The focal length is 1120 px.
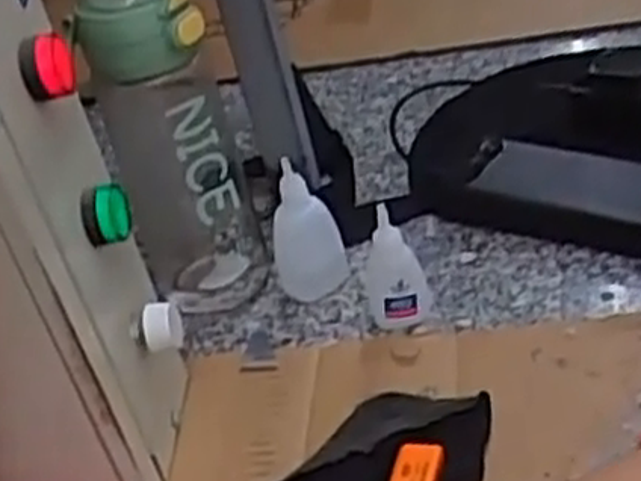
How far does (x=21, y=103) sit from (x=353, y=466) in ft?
0.744

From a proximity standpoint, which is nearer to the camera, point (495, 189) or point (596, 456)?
point (596, 456)

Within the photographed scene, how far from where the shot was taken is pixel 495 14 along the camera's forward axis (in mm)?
1069

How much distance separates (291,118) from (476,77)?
185 mm

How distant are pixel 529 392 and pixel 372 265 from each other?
11.9 centimetres

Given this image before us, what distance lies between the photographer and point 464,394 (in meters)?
0.572

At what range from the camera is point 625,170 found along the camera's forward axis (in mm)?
675

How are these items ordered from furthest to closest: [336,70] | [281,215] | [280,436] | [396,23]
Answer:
1. [396,23]
2. [336,70]
3. [281,215]
4. [280,436]

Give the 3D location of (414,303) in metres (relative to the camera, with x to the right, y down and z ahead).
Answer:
(0.054, 0.036, 0.640)

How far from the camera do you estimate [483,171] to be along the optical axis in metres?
0.700

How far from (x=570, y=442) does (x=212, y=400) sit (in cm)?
19.7

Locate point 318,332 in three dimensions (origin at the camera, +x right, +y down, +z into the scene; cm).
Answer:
(-0.1, 5.4, 66.0)

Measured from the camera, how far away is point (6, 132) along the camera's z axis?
457mm

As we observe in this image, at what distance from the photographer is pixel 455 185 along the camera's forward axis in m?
0.710

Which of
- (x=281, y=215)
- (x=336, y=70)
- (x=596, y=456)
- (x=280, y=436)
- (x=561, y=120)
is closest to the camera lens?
(x=596, y=456)

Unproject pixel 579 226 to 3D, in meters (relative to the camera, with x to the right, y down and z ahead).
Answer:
(0.154, -0.009, 0.657)

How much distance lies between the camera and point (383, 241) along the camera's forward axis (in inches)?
24.49

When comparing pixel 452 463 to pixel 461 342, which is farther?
pixel 461 342

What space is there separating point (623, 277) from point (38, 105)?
340 millimetres

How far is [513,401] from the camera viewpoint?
562 millimetres

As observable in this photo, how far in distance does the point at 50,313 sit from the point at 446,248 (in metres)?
0.291

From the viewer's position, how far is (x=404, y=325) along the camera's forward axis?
25.27 inches

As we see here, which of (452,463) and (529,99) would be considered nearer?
(452,463)
